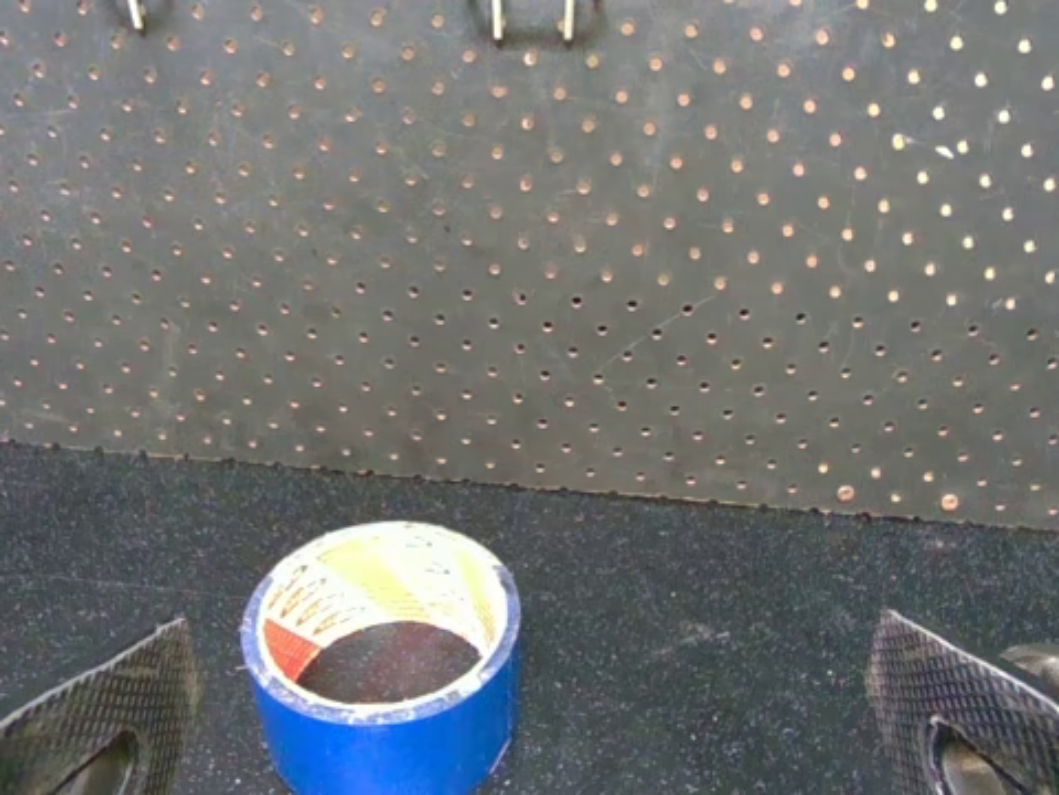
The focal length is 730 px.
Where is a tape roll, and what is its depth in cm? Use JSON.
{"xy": [384, 575], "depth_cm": 27.7}
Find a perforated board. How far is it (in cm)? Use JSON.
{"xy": [782, 252], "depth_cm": 31.4}
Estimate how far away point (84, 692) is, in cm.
7.5
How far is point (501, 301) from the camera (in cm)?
33.8
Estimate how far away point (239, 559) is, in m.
0.330
